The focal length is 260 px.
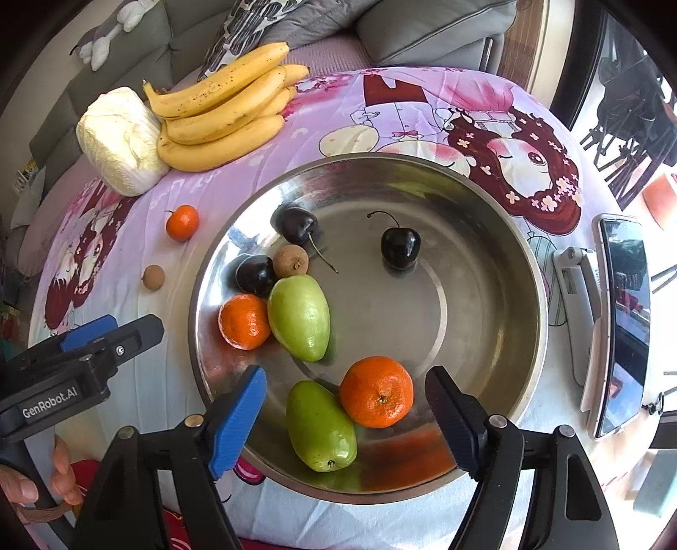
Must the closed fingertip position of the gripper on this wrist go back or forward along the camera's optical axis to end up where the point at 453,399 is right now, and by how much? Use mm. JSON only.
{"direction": "back", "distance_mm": 48}

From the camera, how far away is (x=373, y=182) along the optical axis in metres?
0.187

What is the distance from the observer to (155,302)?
0.203 m

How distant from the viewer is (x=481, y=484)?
4.6 cm

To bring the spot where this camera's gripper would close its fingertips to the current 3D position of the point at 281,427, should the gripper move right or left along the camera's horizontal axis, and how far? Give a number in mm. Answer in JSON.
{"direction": "left", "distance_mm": 41}

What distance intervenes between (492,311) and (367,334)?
0.280ft

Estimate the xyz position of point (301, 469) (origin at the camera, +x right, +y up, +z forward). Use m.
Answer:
(-0.024, -0.098, 0.124)

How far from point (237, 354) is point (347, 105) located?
302 millimetres

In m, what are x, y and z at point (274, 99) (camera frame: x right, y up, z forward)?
(-0.085, 0.244, 0.241)

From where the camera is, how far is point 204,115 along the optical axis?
0.209 meters

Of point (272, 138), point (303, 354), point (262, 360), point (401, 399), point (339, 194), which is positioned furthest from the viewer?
point (272, 138)

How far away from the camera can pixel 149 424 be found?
0.161 metres

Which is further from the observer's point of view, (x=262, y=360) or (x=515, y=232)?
(x=262, y=360)

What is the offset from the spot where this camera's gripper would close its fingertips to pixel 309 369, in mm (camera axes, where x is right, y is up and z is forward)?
(-23, -10, 35)

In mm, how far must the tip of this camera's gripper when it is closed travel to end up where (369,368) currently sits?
12

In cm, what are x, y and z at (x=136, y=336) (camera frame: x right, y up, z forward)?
(-11.4, -2.1, 10.8)

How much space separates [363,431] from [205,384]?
103 millimetres

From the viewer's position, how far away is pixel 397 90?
25.8 centimetres

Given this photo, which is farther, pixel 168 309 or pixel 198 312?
pixel 168 309

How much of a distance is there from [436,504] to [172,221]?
1.026ft

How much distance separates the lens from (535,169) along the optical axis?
18.2 centimetres

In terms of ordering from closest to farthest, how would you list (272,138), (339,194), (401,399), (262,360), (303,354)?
(401,399) < (303,354) < (262,360) < (339,194) < (272,138)

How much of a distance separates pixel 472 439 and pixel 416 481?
70mm

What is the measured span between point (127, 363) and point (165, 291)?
0.282 feet

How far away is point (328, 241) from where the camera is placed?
0.639 feet

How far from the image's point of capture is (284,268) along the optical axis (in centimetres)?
17.0

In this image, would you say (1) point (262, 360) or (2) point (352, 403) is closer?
(2) point (352, 403)
